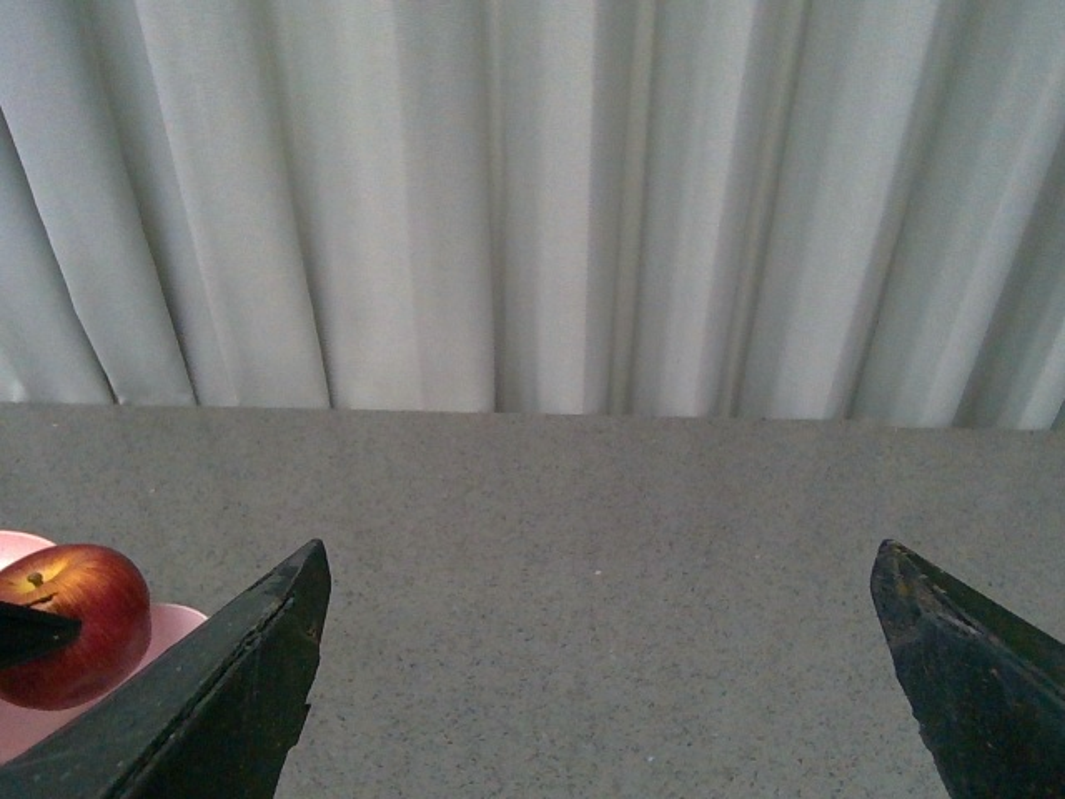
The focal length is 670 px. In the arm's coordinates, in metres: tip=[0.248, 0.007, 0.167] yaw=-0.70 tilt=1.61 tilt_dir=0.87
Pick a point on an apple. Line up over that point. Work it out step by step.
Apple: pixel (90, 583)
Spot straight below the gripper: below the picture
Error right in the picture: about -0.203 m
Error up in the picture: about 0.140 m
Picture right, in the arm's axes = (cos(yaw), sin(yaw)) = (cos(-0.70), sin(-0.70)) = (0.765, -0.644)
Picture up, in the arm's axes = (-sin(yaw), cos(yaw)) = (0.644, 0.765)
Move = error right * picture right + error up * picture up = -0.203 * (0.765, -0.644) + 0.140 * (0.644, 0.765) = (-0.065, 0.238) m
Target = tip + move = (0.248, 0.007) + (-0.065, 0.238) = (0.183, 0.245) m
Distance to move = sqrt((-0.065)^2 + 0.238^2) = 0.247 m
Already lined up (within 0.02 m)? 0.247 >= 0.02, so no
